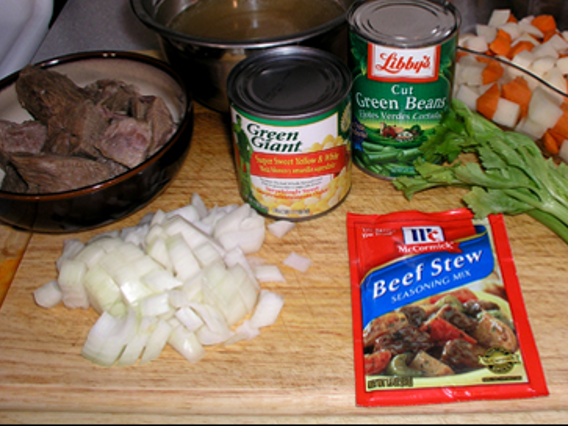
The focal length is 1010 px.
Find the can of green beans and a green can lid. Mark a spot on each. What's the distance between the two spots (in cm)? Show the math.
Can of green beans: pixel (399, 75), depth ≈ 64.8 cm
Green can lid: pixel (288, 83), depth ≈ 64.3 cm
Difference in the image plane ≈ 7.1 cm
Depth difference = 64.8 - 64.3 = 0.5 cm
Total distance = √(difference in the image plane² + depth difference²) = √(7.1² + 0.5²) = 7.1 cm
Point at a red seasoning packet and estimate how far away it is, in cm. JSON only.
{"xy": [438, 310], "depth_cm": 61.6}
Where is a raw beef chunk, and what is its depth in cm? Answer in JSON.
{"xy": [16, 140], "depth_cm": 66.5}
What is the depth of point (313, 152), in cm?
63.3
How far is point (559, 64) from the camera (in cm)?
73.4
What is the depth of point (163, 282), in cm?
61.5
